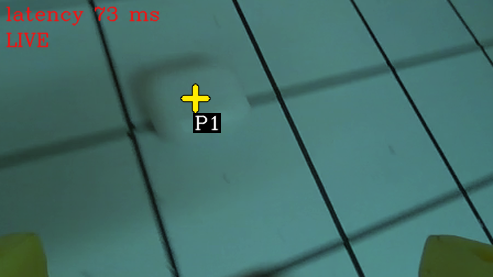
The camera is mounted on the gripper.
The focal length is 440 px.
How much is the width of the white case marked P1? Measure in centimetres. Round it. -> 6cm
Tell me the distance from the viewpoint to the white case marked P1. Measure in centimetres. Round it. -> 25cm
